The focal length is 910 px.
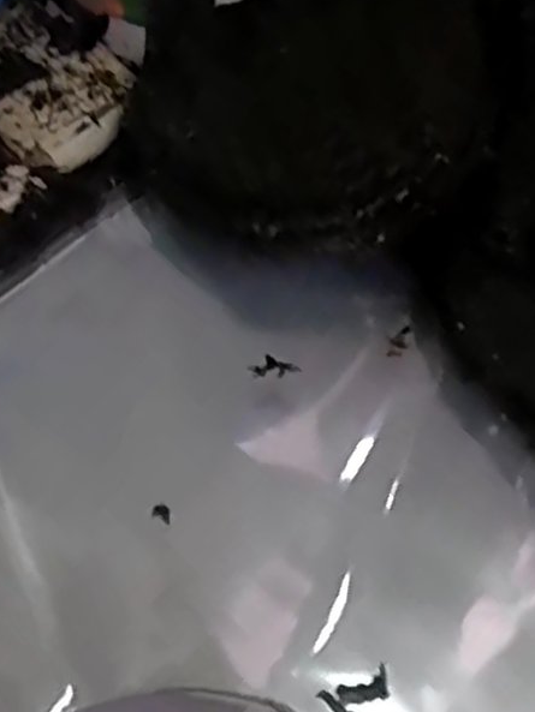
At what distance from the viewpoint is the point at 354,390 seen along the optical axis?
51.1 centimetres

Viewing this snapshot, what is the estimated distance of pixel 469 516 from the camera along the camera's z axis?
46.5 cm

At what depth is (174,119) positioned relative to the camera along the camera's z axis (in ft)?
1.61

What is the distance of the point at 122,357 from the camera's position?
1.680 ft

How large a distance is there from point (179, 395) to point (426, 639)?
0.18m

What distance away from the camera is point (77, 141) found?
557mm

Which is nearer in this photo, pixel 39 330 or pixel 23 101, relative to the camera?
pixel 39 330

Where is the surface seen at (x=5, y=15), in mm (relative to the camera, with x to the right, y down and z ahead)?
(-179, -233, 594)

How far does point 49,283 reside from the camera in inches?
20.28

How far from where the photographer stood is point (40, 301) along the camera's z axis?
509 millimetres

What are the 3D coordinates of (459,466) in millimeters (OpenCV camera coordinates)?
(95, 54, 466)

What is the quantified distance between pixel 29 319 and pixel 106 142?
13.4cm

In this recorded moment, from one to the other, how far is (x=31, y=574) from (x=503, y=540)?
0.25 metres

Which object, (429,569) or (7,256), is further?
(7,256)

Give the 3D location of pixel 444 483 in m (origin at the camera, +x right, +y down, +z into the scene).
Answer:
(0.087, 0.063, 0.464)

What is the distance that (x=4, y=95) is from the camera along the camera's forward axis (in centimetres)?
56.4

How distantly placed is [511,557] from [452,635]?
0.156 ft

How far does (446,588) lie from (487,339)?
12.4cm

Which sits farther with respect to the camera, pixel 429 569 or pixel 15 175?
pixel 15 175

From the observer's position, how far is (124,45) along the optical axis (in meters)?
0.58

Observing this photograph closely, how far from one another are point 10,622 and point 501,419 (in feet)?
0.92
